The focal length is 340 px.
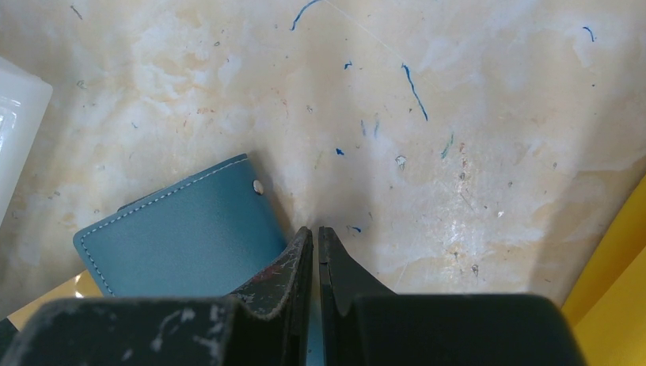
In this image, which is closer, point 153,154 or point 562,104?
point 562,104

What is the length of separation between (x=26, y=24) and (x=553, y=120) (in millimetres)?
233

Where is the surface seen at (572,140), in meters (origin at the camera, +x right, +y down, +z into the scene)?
(0.098, -0.017, 0.133)

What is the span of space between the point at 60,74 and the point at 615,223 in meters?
0.248

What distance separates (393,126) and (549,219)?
74mm

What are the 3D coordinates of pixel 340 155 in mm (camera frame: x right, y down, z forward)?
(7, -12, 146)

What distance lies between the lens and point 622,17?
0.124m

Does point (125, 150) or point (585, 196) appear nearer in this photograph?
point (585, 196)

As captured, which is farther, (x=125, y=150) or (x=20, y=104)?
(x=125, y=150)

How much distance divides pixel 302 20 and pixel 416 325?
135mm

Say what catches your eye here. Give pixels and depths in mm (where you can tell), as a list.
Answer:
- holder (179, 238): 140 mm
- yellow card (49, 299)

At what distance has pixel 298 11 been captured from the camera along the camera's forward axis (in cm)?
14.0

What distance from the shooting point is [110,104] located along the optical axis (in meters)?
0.157

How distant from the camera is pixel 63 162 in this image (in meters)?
0.165

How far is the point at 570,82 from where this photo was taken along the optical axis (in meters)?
0.130

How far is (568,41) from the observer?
0.128 meters

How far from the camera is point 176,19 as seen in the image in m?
0.147

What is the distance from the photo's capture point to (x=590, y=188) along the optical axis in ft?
0.440
